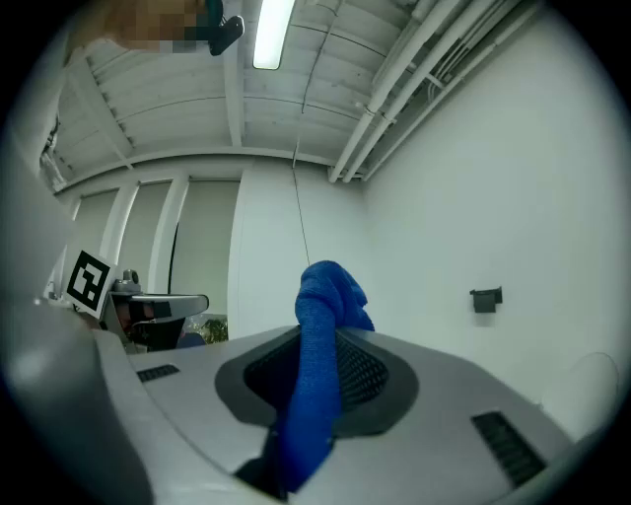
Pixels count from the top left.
Q1. Can you tell how far the surface at (288, 322) is from the camera? Tell me briefly.
A1. Looks like 1.29 m.

Q2. Give me the range from the camera to the surface at (278, 244). Tell me briefly.
A2. Roughly 1.43 m.

Q3. How much extra distance from the camera does the surface at (372, 202) have compared with the surface at (297, 247)? Tell me briefly.
A3. Close to 0.24 m.

